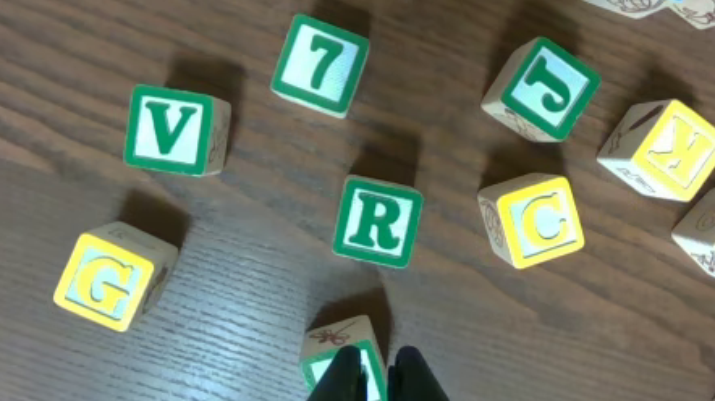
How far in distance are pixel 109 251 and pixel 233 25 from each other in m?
0.103

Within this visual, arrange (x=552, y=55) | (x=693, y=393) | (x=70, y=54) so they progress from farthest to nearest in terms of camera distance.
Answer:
(x=693, y=393), (x=70, y=54), (x=552, y=55)

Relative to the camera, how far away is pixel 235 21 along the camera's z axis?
8.64 inches

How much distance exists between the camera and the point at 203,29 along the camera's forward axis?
22.0 cm

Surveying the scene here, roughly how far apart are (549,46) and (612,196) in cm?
7.9

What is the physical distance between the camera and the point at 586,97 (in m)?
0.196

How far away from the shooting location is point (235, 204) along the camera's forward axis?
227mm

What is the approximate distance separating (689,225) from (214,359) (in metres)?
0.217

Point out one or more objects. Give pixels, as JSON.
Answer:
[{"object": "small green-faced wooden cube", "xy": [334, 348]}]

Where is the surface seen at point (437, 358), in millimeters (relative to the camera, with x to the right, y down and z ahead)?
(36, 71, 236)

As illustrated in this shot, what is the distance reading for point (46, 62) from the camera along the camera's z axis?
0.720ft

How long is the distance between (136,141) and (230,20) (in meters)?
0.066

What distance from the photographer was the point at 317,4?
22.0cm

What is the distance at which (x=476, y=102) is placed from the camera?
22.5 cm

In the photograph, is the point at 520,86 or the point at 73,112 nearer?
the point at 520,86

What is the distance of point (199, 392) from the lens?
23.6cm

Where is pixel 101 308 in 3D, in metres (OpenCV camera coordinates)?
(-0.096, 0.040, 0.199)

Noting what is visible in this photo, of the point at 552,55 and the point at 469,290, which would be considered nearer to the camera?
the point at 552,55
